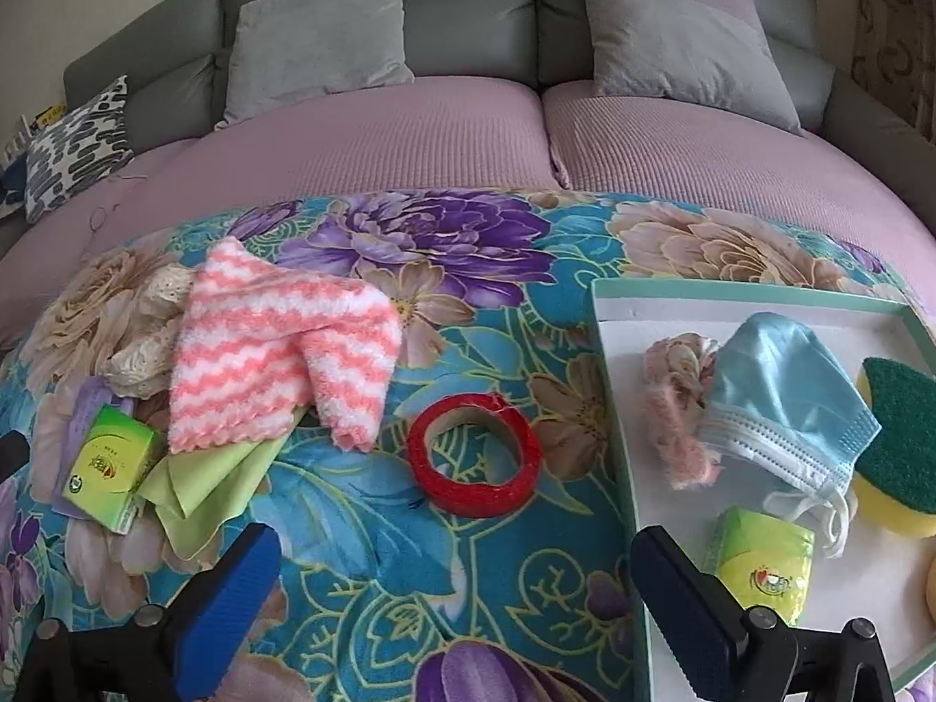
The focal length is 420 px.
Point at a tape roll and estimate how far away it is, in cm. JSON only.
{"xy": [464, 499], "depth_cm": 16.3}
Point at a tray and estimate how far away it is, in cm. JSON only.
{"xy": [666, 304], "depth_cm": 20.9}
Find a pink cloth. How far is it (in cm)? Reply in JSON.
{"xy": [271, 339], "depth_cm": 19.6}
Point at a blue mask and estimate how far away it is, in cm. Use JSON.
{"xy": [784, 406], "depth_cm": 12.5}
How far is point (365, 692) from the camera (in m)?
0.136
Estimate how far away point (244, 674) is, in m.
0.139
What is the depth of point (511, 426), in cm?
17.8
